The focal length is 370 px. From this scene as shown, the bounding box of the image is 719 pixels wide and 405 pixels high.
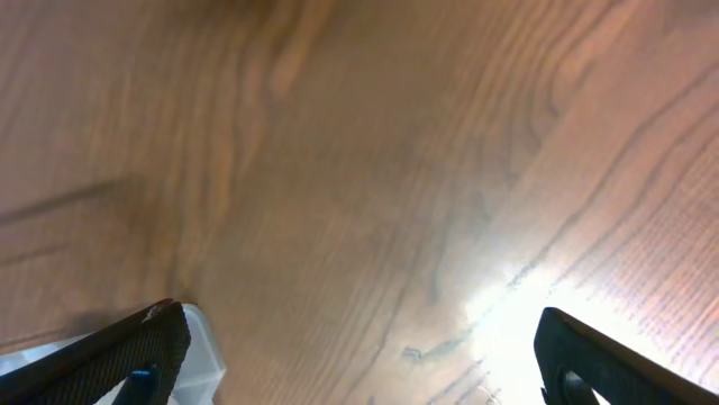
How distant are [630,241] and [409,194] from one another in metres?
0.162

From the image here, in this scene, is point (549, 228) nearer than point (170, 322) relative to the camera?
No

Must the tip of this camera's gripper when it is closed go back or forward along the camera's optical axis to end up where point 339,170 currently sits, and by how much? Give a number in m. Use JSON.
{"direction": "forward", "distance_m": 0.179}

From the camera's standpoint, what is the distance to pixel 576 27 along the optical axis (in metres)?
0.241

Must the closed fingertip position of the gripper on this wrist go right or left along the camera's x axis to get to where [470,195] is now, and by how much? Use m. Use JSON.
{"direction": "right", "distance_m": 0.083}

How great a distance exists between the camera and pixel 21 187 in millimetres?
304

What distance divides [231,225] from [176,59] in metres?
0.133

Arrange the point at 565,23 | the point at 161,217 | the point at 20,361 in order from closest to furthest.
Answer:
the point at 565,23 < the point at 161,217 < the point at 20,361

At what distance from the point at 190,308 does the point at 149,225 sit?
0.252ft

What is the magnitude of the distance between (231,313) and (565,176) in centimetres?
28.0

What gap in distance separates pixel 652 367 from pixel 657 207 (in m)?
0.251

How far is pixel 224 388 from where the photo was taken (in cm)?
31.7

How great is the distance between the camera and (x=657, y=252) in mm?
259

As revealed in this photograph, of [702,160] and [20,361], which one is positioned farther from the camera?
[20,361]

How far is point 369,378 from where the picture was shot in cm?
30.0

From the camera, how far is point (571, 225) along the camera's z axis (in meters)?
0.262

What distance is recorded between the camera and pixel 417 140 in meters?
0.264

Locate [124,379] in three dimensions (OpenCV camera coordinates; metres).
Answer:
(-0.049, 0.038, 0.077)

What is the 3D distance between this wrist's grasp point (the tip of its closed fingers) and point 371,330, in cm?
21.0

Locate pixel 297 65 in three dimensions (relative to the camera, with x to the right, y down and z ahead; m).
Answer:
(-0.043, -0.098, 0.264)

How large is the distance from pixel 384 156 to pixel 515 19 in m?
0.127

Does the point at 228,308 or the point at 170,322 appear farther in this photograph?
the point at 228,308

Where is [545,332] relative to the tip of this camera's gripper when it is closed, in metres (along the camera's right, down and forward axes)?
(0.048, -0.002, -0.004)

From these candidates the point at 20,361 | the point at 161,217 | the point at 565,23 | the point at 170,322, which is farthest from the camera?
the point at 20,361

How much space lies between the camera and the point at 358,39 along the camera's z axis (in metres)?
0.256

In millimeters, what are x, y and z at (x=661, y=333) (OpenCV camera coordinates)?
(227, 98, 268)

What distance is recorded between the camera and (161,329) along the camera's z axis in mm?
85
